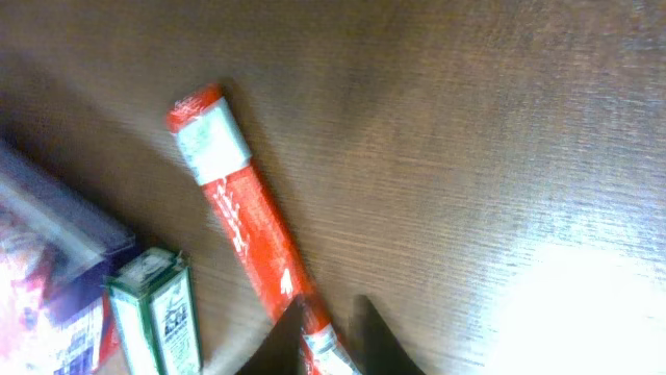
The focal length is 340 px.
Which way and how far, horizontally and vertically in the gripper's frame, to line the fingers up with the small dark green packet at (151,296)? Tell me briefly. You'd move 88 mm left and 46 mm down.
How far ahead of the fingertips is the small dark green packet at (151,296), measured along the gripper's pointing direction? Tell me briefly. Roughly 54 mm ahead of the tips.
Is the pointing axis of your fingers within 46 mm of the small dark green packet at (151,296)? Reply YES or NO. NO
